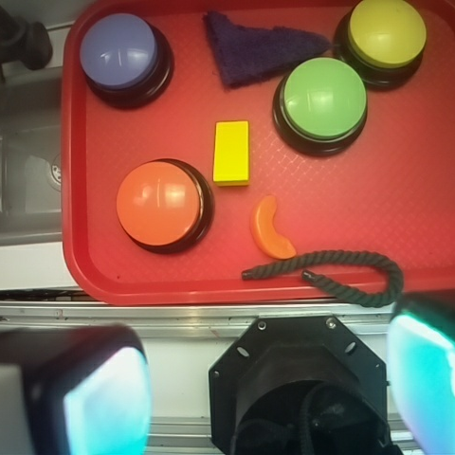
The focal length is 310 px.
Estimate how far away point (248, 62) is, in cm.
29.2
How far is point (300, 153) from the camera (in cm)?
29.9
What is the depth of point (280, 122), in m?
0.287
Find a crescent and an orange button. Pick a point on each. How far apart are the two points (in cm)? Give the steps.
Crescent: pixel (271, 230), depth ≈ 29.0 cm
Orange button: pixel (162, 203), depth ≈ 27.0 cm
Gap in the image plane ≈ 9.8 cm
Depth gap = 29.0 - 27.0 = 2.0 cm
Distance = √(gap in the image plane² + depth gap²) = √(9.8² + 2.0²) = 10.0 cm
